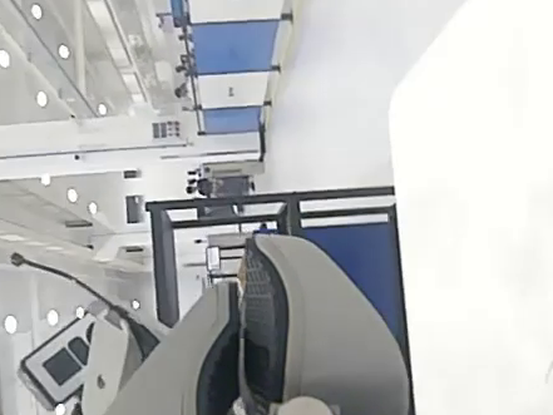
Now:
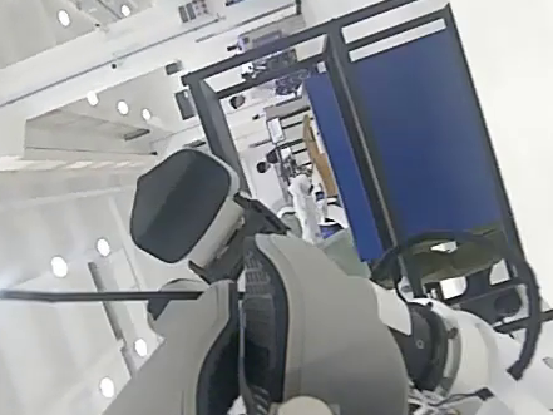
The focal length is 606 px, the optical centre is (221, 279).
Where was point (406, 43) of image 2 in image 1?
[353, 224]
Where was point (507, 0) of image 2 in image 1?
[441, 239]
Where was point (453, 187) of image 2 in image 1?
hidden
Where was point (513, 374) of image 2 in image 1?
out of view
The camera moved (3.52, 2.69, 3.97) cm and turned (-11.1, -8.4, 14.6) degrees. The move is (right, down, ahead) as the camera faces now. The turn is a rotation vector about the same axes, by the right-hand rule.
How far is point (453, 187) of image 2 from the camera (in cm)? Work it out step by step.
Match in image 1: hidden, so can't triangulate
Estimated depth ≈ 178.7 cm
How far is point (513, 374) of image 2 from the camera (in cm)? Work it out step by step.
Match in image 1: out of view, so can't triangulate
Estimated depth ≈ 30.4 cm
